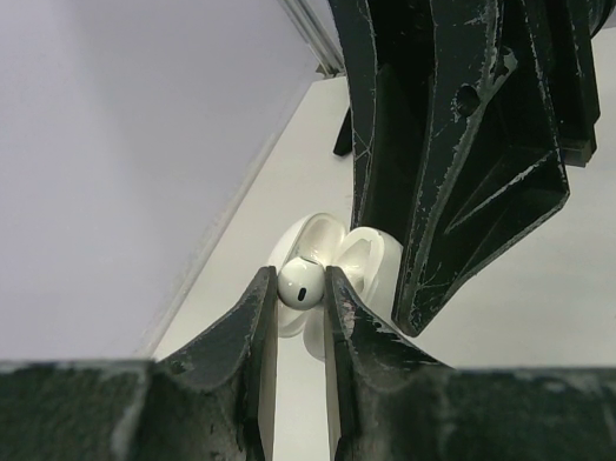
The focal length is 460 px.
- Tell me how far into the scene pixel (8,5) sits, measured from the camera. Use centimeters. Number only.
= 52.8
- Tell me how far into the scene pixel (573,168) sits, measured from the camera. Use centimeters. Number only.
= 48.3
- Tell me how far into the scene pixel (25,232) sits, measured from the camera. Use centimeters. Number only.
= 56.3
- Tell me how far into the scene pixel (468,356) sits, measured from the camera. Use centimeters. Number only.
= 43.6
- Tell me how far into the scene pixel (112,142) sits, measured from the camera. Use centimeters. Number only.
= 63.3
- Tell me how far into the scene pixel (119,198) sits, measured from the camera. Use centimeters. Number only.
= 64.8
